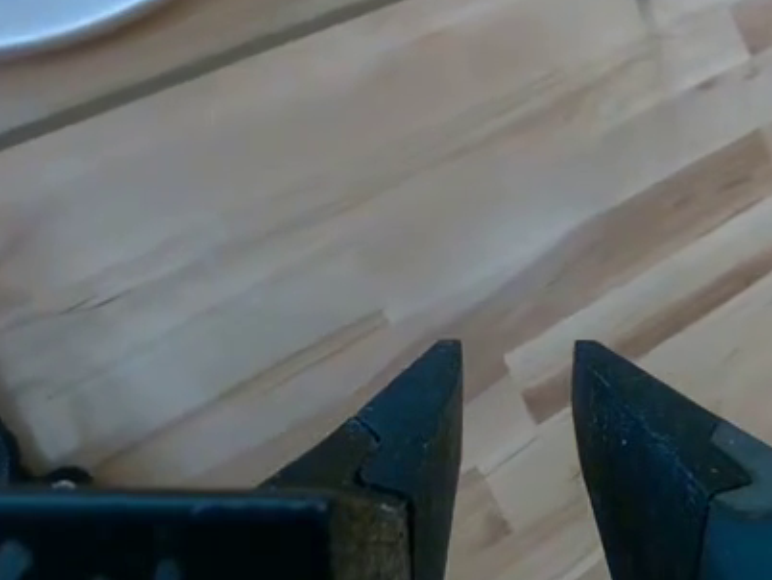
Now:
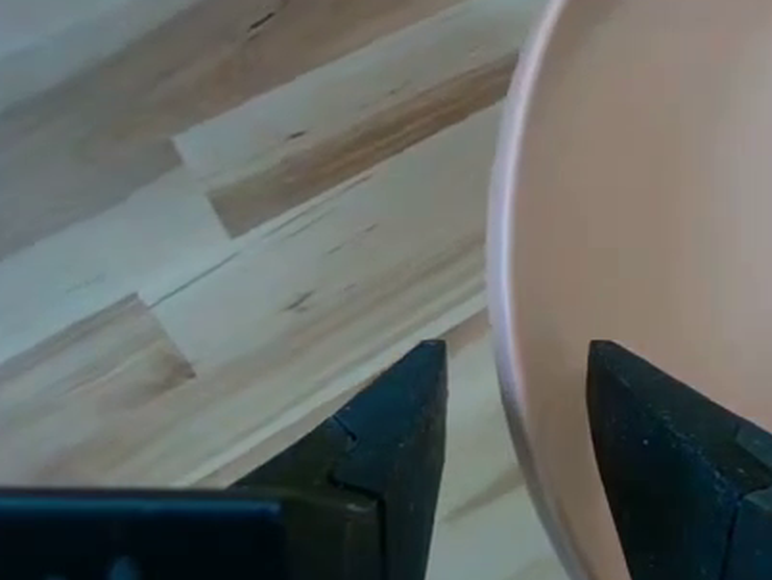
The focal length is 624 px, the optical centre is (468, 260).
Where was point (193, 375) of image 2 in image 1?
[510, 531]
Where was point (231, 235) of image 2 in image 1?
[537, 422]
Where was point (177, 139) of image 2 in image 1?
[508, 355]
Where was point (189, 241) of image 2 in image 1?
[511, 426]
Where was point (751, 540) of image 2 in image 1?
on the gripper
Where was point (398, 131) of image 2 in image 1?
[636, 342]
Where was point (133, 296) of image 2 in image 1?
[475, 469]
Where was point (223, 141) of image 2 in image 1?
[532, 356]
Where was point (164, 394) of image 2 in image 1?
[491, 548]
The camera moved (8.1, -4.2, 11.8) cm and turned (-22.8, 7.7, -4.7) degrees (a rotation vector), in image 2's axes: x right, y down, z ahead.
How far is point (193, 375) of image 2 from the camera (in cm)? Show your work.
Match in image 1: (510, 531)
Lens distortion: small
With the camera's turn undone = (510, 531) rotated by (22.8, -7.7, 4.7) degrees = (414, 266)
Parallax in x = 414 - 193 = 221 px
Pixels from centre = 414 - 468 = -54 px
Depth = (focal length * move right - pixels from centre * move ahead) / parallax = (624 * 8.1 - (-54) * 11.8) / 221 = (5054.4 - (-637.2)) / 221 = 5691.6 / 221 = 25.8 cm
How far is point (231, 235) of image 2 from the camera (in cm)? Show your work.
Match in image 1: (537, 422)
Lens distortion: small
With the camera's turn undone = (537, 422) rotated by (22.8, -7.7, 4.7) degrees = (448, 171)
Parallax in x = 448 - 231 = 217 px
Pixels from centre = 448 - 468 = -20 px
Depth = (focal length * move right - pixels from centre * move ahead) / parallax = (624 * 8.1 - (-20) * 11.8) / 217 = (5054.4 - (-236)) / 217 = 5290.4 / 217 = 24.4 cm
